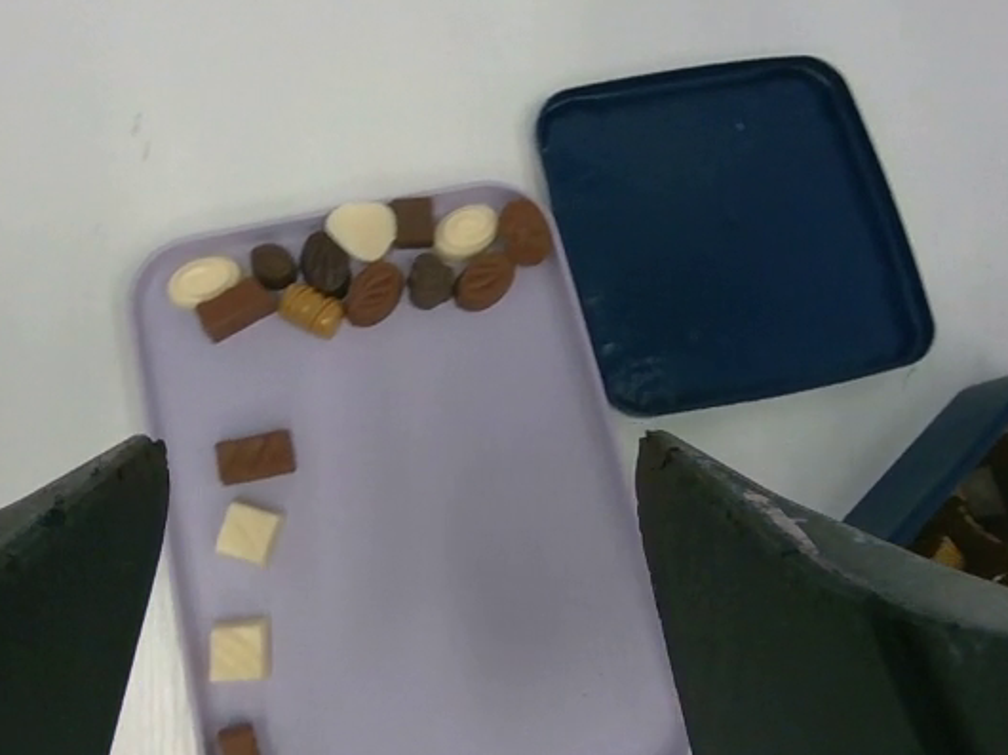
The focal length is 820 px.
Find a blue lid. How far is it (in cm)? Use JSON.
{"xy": [719, 189], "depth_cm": 45.1}
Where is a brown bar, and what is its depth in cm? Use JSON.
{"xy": [259, 455], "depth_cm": 38.7}
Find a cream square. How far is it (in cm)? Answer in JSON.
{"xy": [238, 649], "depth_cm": 36.4}
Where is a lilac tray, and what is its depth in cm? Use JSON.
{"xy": [466, 687], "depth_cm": 37.9}
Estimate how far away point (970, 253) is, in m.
0.453
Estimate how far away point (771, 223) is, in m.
0.447
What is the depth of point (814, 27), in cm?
48.2
